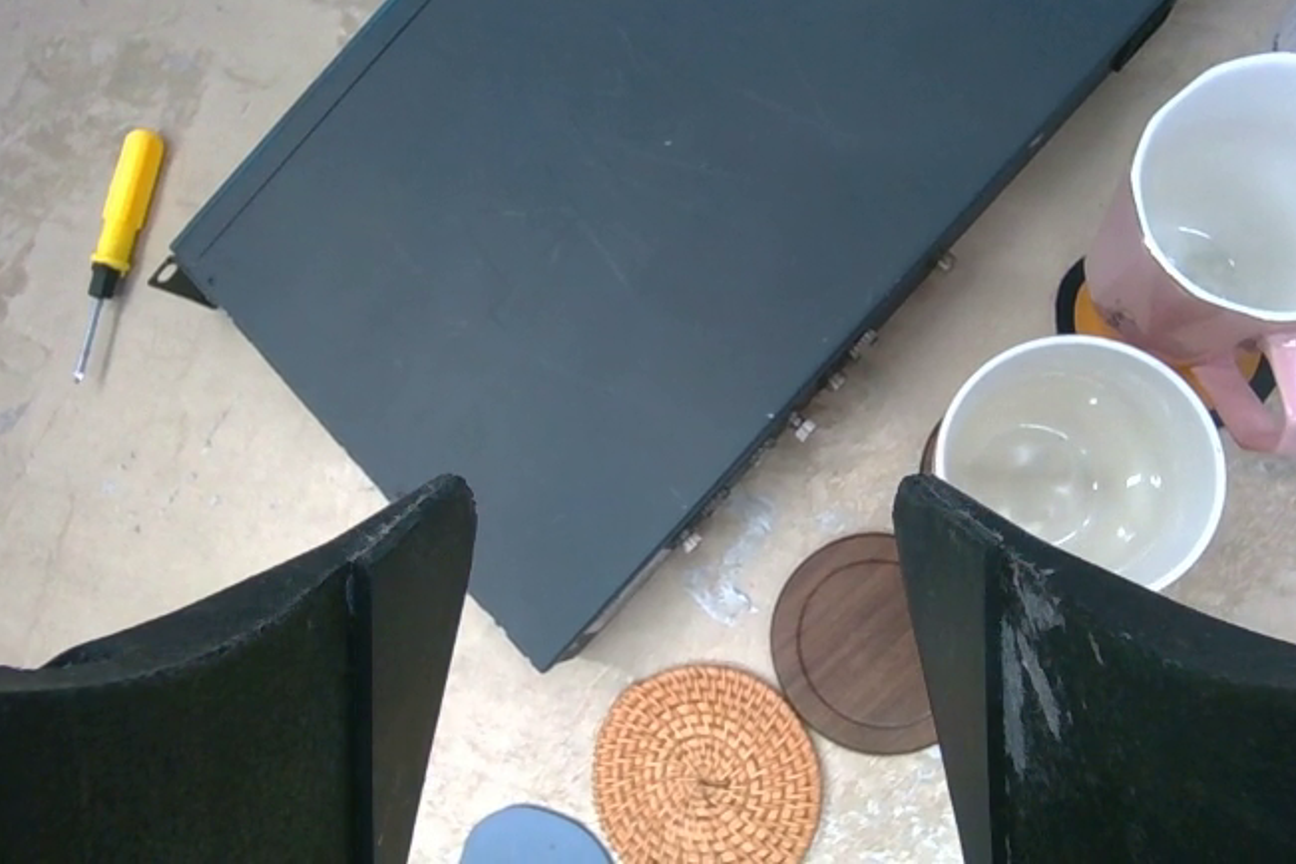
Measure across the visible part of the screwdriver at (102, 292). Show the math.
Real size ≈ 14.7 cm
Edge pixels: (79, 381), (147, 130)
Size in pixels = √((147 − 79)² + (381 − 130)²) = 260 px
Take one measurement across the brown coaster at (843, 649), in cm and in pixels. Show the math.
Real size ≈ 8.4 cm
Edge pixels: (823, 548), (865, 750)
Size in pixels = √((865 − 823)² + (750 − 548)²) = 206 px
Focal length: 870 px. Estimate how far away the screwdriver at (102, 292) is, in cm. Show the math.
Depth = focal length × real size ÷ size in pixels = 870 × 14.7 ÷ 260 = 49.2 cm
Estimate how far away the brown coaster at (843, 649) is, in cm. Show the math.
Depth = focal length × real size ÷ size in pixels = 870 × 8.4 ÷ 206 = 35.5 cm
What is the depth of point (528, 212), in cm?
38.9
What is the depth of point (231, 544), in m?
0.443
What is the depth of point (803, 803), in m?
0.355
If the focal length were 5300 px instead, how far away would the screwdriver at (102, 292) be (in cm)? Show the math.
Depth = focal length × real size ÷ size in pixels = 5300 × 14.7 ÷ 260 = 299.7 cm
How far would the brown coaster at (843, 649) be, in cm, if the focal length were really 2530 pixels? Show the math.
Depth = focal length × real size ÷ size in pixels = 2530 × 8.4 ÷ 206 = 103.2 cm
